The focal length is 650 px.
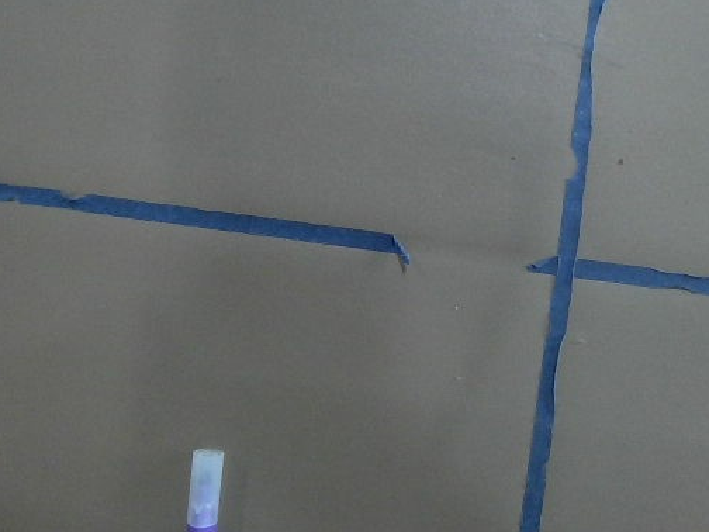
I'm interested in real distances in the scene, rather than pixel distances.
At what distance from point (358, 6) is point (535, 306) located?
18.4 cm

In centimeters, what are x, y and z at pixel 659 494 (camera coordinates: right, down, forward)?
(15.4, 11.6, 32.9)

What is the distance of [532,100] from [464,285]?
0.10m

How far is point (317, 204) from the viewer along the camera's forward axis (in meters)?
0.34

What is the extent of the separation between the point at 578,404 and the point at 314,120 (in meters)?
0.20

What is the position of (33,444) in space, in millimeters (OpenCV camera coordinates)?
(-171, 95, 356)

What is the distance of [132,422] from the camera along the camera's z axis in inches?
13.86

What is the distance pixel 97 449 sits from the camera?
35.4 cm

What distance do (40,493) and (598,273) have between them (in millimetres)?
316

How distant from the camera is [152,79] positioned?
0.35 metres

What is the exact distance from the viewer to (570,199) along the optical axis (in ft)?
1.09

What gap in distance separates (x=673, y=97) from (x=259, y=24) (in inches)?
8.69

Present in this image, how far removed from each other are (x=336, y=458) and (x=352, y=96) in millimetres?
190

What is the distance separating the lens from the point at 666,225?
32.8 centimetres

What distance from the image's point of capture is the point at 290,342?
345mm

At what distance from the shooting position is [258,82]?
347 millimetres

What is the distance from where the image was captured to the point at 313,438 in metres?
0.34

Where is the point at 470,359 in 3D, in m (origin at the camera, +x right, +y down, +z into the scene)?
(0.060, 0.048, 0.337)
